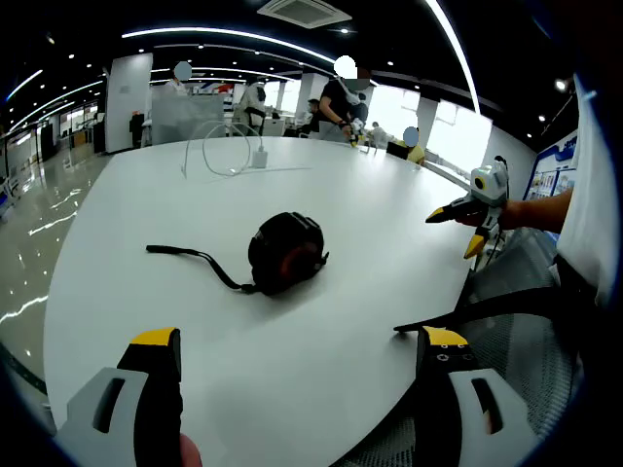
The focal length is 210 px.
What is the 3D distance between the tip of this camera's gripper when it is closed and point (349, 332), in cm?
12.5

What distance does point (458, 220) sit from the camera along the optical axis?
355 millimetres

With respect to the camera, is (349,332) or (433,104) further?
(433,104)

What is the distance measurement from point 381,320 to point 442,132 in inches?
232.01

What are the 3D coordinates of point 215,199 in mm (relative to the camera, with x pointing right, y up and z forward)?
(-195, 80, 405)

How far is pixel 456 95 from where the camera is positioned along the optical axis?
3.319 metres

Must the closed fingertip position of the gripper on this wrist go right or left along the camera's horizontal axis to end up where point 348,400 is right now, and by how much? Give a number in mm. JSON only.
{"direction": "right", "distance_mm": 36}

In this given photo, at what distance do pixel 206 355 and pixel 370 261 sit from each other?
277mm

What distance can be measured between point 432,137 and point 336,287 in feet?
19.358

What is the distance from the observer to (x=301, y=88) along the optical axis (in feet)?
17.079

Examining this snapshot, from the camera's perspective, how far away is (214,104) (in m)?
1.002

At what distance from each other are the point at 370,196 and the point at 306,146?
65.3 cm

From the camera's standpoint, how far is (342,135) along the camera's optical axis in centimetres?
157.5

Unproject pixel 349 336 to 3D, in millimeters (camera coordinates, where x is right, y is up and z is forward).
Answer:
(49, -114, 215)

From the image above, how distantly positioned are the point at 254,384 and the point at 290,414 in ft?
0.145

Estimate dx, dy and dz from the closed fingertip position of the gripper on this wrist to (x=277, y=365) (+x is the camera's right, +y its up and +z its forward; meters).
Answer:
(-0.032, -0.066, 0.057)

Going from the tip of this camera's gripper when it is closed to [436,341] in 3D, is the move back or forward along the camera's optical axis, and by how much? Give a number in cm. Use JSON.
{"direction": "back", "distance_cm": 3.4}

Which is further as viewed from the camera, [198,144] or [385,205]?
[198,144]

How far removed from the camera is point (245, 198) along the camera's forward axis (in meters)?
0.430

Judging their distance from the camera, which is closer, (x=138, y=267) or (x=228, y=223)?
(x=138, y=267)

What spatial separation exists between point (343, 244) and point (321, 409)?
26.5 centimetres

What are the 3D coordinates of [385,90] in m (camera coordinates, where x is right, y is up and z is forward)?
(2.322, 4.314, 4.635)

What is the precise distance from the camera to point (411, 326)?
0.667ft

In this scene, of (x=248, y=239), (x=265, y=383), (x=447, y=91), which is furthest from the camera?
(x=447, y=91)

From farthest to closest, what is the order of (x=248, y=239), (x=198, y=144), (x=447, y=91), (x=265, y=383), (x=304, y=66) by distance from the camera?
(x=304, y=66) > (x=447, y=91) > (x=198, y=144) > (x=248, y=239) > (x=265, y=383)

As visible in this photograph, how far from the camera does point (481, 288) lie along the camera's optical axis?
0.974 ft

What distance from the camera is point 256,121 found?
8.185ft
